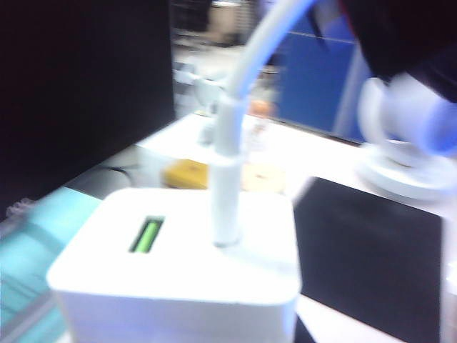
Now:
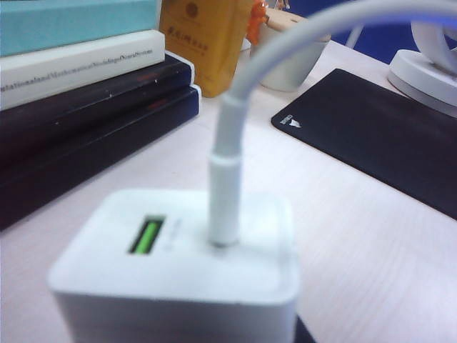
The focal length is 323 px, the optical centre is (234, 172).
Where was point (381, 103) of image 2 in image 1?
[348, 217]
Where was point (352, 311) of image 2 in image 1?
out of view
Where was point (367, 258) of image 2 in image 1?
out of view
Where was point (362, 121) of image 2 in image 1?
[328, 247]
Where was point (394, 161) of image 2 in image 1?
[349, 287]
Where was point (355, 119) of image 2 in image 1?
[322, 246]
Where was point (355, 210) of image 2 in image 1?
out of view
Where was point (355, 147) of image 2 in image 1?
[318, 280]
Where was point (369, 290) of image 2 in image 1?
out of view
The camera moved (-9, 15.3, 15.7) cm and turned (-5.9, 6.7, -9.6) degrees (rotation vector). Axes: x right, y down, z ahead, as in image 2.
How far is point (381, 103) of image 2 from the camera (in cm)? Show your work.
Match in image 1: (348, 217)
Lens distortion: small
Without the rotation = (348, 217) rotated by (5.9, -6.7, 9.6) degrees = (300, 197)
Disparity in y = 197 - 103 = 94 px
Pixels from centre = 197 - 172 = 25 px
Depth = (focal length * move down - pixels from centre * move ahead) / disparity = (323 * 15.3 - 25 * 15.7) / 94 = (4941.9 - 392.5) / 94 = 4549.4 / 94 = 48.4 cm
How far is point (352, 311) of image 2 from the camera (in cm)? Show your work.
Match in image 1: out of view, so can't triangulate
Depth: about 19.6 cm
